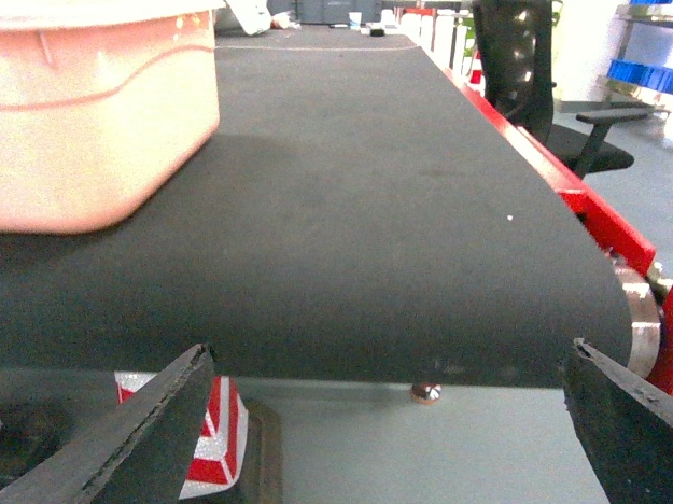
Give the depth of the black office chair at (534, 79) relative to the camera.
Answer:
144.6 centimeters
I need to know if the box at (90, 110) is closer than 39 centimeters to the camera.
Answer:
yes
Checking: how far is the spot at pixel (116, 275) from my camera right now?
Answer:
29.3 centimeters
